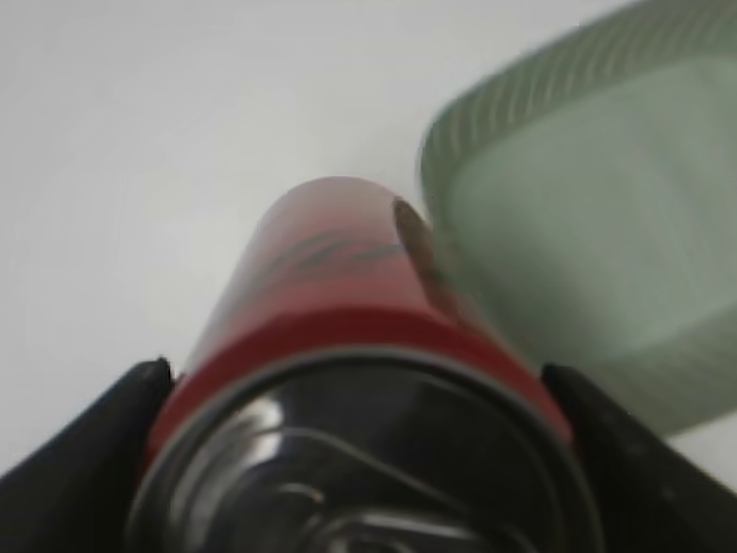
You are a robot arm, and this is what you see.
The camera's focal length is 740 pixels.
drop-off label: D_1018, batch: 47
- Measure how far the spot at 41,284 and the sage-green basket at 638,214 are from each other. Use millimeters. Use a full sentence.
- The vector from the spot at 41,284 to the sage-green basket at 638,214 has a length of 296 mm.
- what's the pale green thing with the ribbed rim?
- a shallow basket or tray
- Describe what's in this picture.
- A blurry close-up shows a red can with a silver top between dark gripper fingers, next to a pale green ribbed container on a white surface.
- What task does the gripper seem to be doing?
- It seems to be picking up or moving a drink can.
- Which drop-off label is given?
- The drop-off label is D_1018.
